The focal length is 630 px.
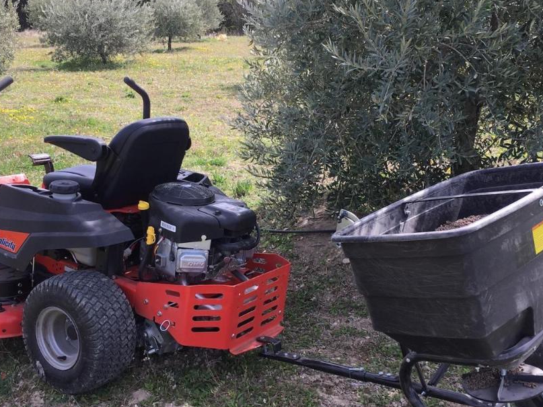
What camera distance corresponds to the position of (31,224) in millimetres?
3593

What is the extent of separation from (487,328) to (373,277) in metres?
0.44

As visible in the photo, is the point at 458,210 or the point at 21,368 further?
the point at 21,368

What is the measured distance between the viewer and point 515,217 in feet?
7.38

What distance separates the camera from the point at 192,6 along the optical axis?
29.3m

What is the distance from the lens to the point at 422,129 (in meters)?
4.20

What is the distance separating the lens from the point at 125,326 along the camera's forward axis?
340 cm

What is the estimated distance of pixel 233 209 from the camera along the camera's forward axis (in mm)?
3566

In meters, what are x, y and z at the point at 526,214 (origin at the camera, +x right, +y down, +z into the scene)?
(0.92, 0.04, 2.30)

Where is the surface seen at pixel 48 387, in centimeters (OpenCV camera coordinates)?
(-130, 107, 365)

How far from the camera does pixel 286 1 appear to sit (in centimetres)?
421

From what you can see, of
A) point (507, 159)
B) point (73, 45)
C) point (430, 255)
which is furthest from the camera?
point (73, 45)

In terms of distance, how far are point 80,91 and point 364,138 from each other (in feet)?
41.8

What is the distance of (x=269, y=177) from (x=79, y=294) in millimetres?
1952

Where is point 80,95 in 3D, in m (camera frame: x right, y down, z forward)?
(-4.66, -2.64, 15.26)

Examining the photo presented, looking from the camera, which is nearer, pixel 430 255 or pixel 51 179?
pixel 430 255

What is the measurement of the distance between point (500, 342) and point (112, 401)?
2192 mm

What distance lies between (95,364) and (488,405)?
1.96 meters

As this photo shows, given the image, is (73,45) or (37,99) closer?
(37,99)

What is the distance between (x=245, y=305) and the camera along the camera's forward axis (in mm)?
3515

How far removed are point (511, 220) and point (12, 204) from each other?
279cm

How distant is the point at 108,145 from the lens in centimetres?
368

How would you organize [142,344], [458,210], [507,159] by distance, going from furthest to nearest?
[507,159]
[142,344]
[458,210]
